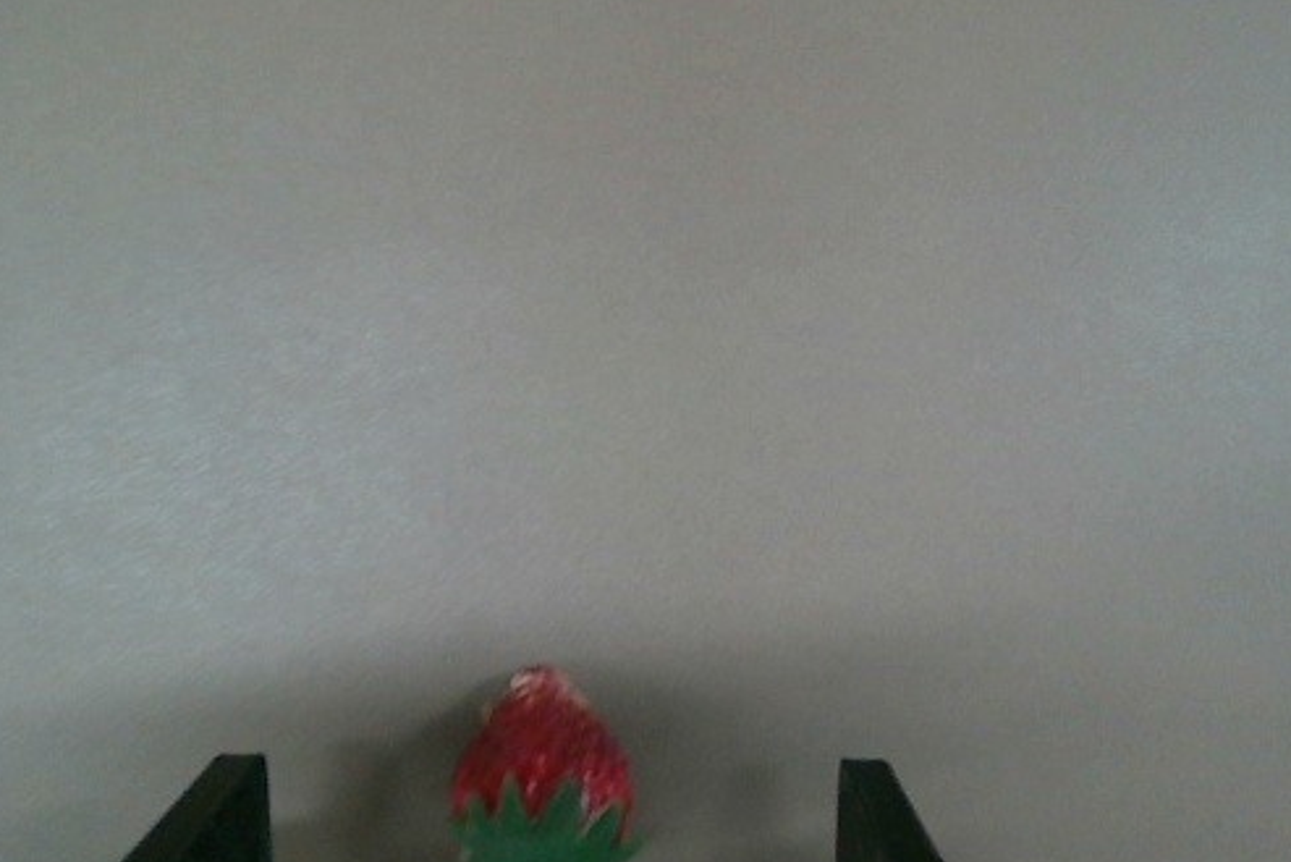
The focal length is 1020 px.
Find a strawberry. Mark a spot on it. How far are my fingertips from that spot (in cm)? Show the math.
Where the fingertips would meet: at (554, 785), depth ~ 16.4 cm
Strawberry: at (543, 784), depth ~ 16.4 cm
Ahead = object depth - fingertip depth = 16.4 - 16.4 = 0.0 cm
Right of the fingertips ~ -0.2 cm
Down from the fingertips ~ 0.0 cm
Distance = sqrt(ahead**2 + right**2 + down**2) = sqrt(0.0**2 + (-0.2)**2 + 0.0**2) = 0.2 cm
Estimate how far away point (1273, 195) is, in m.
0.244
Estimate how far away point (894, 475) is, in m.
0.210
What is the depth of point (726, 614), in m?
0.198
